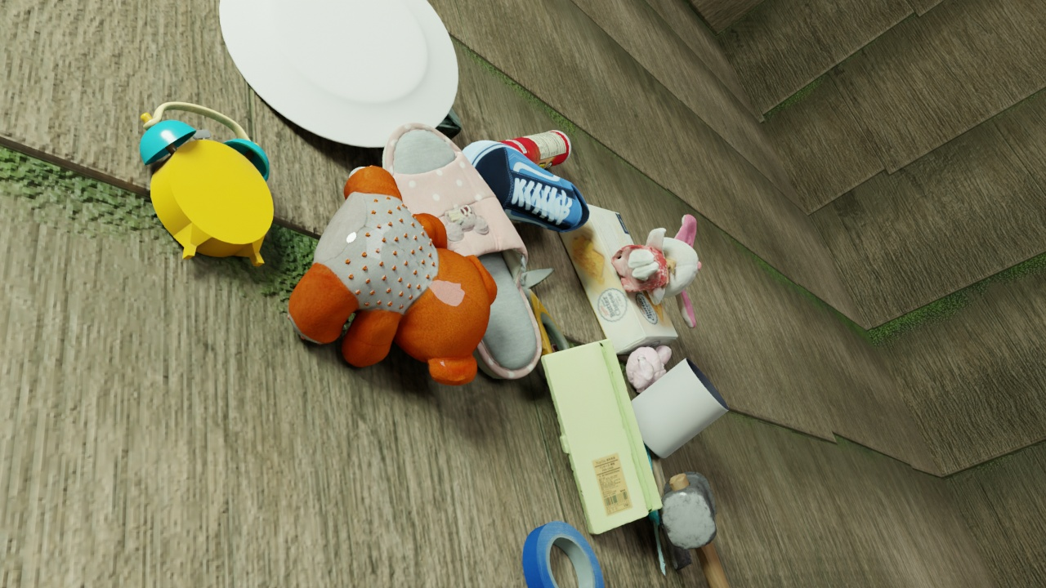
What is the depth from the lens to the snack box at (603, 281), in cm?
103.4
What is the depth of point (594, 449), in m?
0.752
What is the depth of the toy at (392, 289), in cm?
63.1
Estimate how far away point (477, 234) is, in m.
0.709
